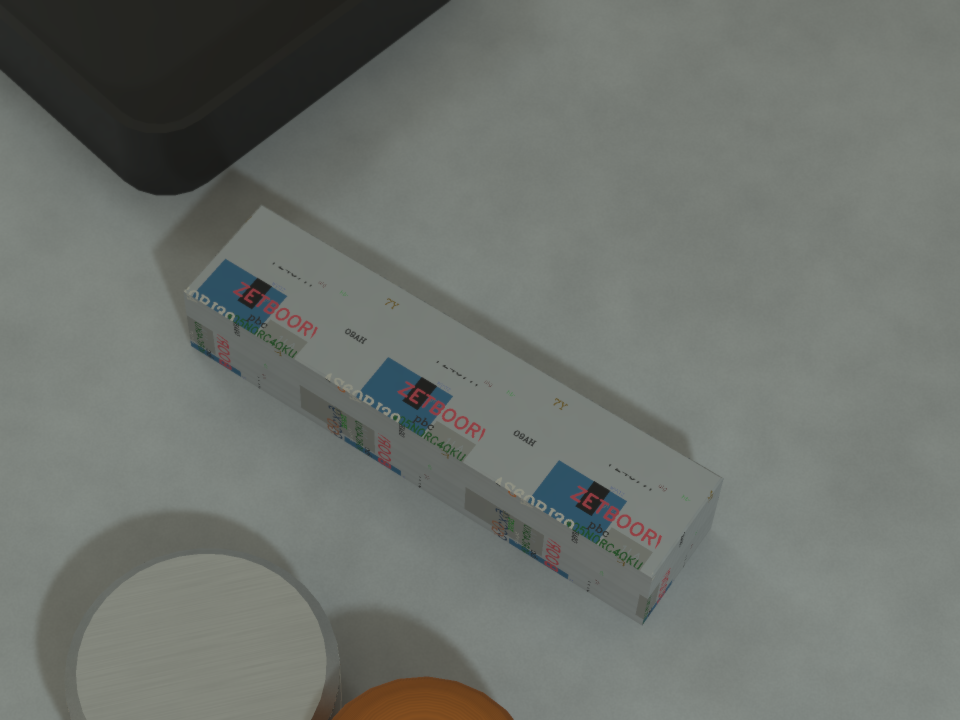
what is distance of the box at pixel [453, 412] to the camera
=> 0.761 m
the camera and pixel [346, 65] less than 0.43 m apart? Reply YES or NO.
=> NO
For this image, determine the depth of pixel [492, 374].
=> 0.769 m
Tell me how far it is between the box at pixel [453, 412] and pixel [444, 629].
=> 0.071 m
